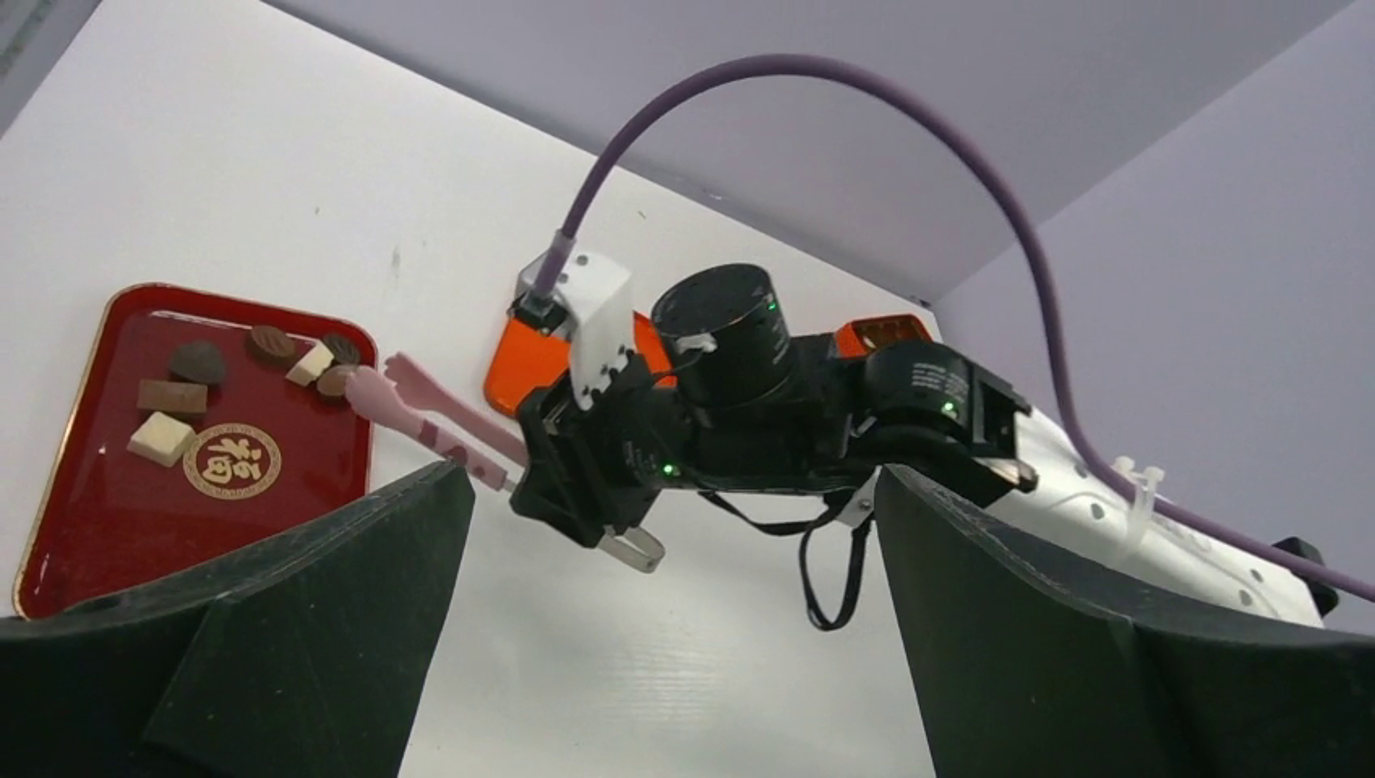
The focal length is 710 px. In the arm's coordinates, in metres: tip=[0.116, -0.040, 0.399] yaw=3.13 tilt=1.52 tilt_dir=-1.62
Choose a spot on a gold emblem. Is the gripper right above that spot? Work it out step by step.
Gold emblem: at (231, 462)
Spot straight below the gripper: (327, 740)
Gap right in the image ≈ -0.107 m
Gap up in the image ≈ 0.159 m
Image right, in the arm's axes = (cos(yaw), sin(yaw)) = (cos(3.13), sin(3.13)) = (-1.000, 0.012)
Image up, in the arm's axes = (-sin(yaw), cos(yaw)) = (-0.012, -1.000)
Move = gap right * image right + gap up * image up = -0.107 * (-1.000, 0.012) + 0.159 * (-0.012, -1.000) = (0.105, -0.160) m
New position = tip + move = (0.116, -0.040) + (0.105, -0.160) = (0.221, -0.200) m
Length of the move = sqrt(0.105^2 + (-0.160)^2) = 0.191 m
Lined up (within 0.02 m)? 0.191 >= 0.02, so no
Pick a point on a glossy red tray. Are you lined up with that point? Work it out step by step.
Glossy red tray: at (140, 517)
Spot straight below the gripper: (327, 740)
Gap right in the image ≈ -0.138 m
Gap up in the image ≈ 0.109 m
Image right, in the arm's axes = (cos(yaw), sin(yaw)) = (cos(3.13), sin(3.13)) = (-1.000, 0.012)
Image up, in the arm's axes = (-sin(yaw), cos(yaw)) = (-0.012, -1.000)
Move = gap right * image right + gap up * image up = -0.138 * (-1.000, 0.012) + 0.109 * (-0.012, -1.000) = (0.137, -0.111) m
New position = tip + move = (0.116, -0.040) + (0.137, -0.111) = (0.253, -0.151) m
Length of the move = sqrt(0.137^2 + (-0.111)^2) = 0.176 m
Lined up (within 0.02 m)? 0.176 >= 0.02, so no
